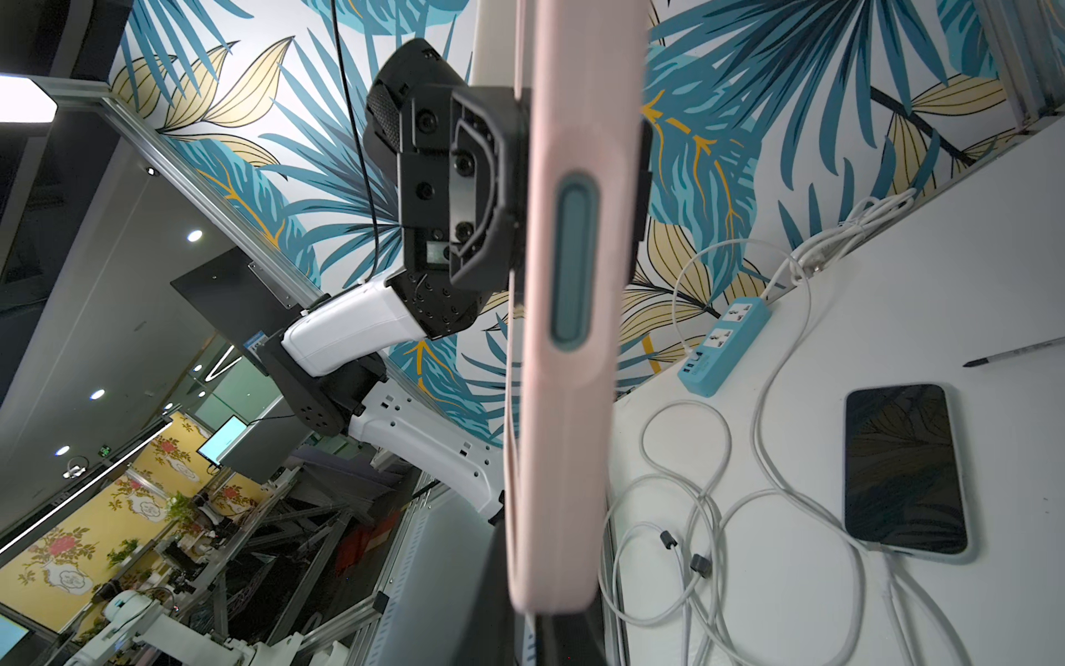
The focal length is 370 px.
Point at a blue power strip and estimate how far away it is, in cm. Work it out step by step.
Pixel: (708, 366)
Endpoints: (689, 391), (757, 298)
Apparent size = sqrt((757 - 689)**2 + (391 - 298)**2) = 115 px
Actual size ~ 16.7 cm
Depth = focal length * actual size / apparent size = 370 * 16.7 / 115 = 53.7 cm
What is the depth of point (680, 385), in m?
0.59
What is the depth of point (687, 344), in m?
0.70
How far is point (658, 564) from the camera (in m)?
0.42
